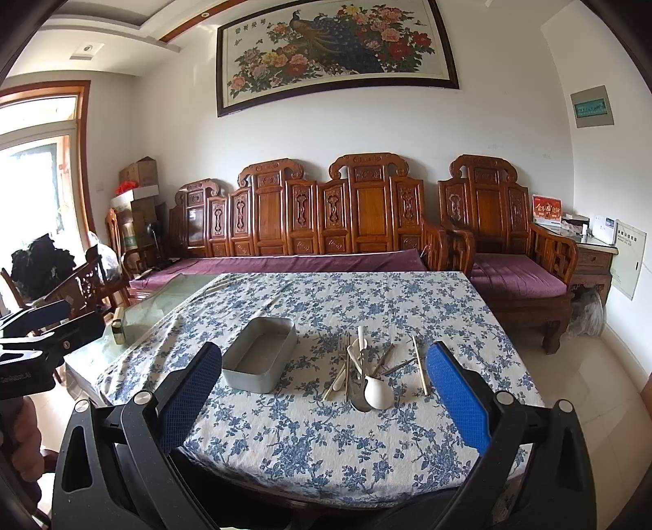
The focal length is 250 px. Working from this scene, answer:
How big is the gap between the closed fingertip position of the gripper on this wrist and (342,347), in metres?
0.47

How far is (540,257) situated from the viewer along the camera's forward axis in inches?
45.21

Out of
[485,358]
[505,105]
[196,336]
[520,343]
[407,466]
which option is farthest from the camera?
[505,105]

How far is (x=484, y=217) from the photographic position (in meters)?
1.37

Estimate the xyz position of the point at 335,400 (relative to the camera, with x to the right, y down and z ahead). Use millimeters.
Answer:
(21, 233, 429)

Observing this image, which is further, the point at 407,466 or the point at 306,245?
the point at 306,245

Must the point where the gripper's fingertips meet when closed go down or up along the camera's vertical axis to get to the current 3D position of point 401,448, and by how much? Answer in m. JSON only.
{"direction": "down", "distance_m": 0.234}

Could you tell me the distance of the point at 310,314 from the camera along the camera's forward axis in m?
0.74

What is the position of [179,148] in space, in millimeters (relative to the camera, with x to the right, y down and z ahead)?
(-1302, -1141, 1778)

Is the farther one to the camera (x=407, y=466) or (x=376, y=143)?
(x=376, y=143)

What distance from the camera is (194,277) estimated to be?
44.62 inches

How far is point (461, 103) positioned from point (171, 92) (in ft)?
8.13

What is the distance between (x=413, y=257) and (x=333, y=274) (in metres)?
0.63

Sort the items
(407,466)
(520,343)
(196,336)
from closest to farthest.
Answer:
1. (407,466)
2. (196,336)
3. (520,343)

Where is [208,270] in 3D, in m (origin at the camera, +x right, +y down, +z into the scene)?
(-0.791, -0.036, 1.586)

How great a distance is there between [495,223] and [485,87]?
999 millimetres

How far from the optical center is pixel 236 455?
0.31 m

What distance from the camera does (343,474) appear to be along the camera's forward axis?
0.28 metres

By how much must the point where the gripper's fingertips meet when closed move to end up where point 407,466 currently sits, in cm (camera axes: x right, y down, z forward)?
(12.2, 24.7, 15.0)

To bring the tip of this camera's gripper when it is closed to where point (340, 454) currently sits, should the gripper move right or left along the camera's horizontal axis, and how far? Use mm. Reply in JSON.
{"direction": "right", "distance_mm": 24}

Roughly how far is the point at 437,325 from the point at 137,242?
7.305 ft

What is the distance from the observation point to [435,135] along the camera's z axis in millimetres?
1359

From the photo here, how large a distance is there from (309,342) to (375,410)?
10.27 inches

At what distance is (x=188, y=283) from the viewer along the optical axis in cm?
106.5

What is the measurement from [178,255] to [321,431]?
82.84 inches

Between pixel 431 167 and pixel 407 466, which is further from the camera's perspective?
pixel 431 167

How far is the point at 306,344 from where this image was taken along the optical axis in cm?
60.1
